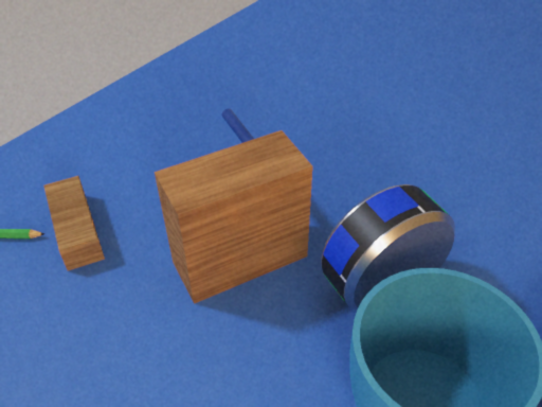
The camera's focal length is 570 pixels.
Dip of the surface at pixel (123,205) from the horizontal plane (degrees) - 0°
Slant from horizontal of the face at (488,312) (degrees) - 88°
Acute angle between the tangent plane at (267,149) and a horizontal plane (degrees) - 0°
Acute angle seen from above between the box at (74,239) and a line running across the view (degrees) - 66°
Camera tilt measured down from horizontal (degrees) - 45°
